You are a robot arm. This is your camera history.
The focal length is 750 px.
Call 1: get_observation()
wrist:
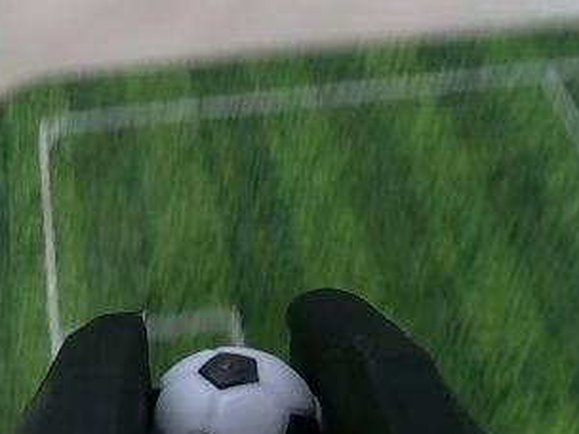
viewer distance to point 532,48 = 17.9 centimetres
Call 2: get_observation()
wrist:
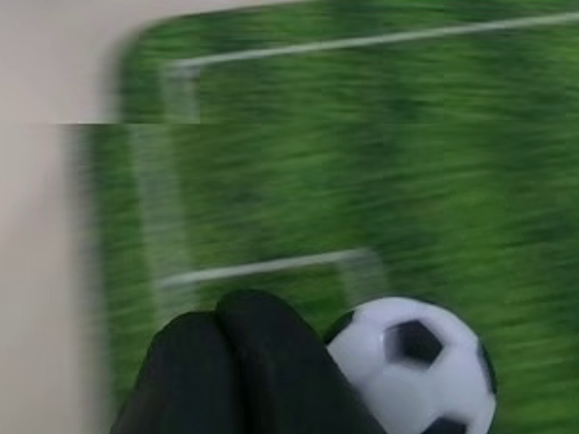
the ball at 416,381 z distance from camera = 9.7 centimetres
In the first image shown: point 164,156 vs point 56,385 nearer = point 56,385
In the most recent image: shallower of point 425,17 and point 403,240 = point 403,240
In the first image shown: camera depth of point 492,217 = 15.0 centimetres
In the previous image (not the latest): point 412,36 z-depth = 18.2 centimetres
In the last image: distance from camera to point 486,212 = 13.6 centimetres
